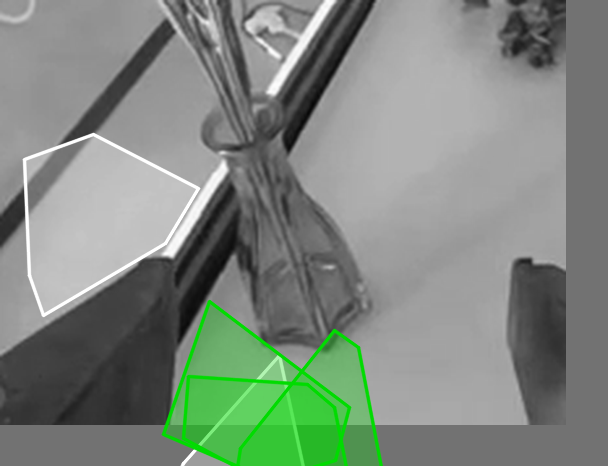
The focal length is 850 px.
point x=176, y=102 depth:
2.03 metres
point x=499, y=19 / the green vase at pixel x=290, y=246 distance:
0.25 metres
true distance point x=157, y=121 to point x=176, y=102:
0.07 metres
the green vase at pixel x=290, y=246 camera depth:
0.39 metres
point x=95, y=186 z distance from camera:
1.89 metres
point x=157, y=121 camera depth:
2.00 metres
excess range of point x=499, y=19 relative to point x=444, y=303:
0.13 metres
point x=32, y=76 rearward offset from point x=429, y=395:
1.86 metres
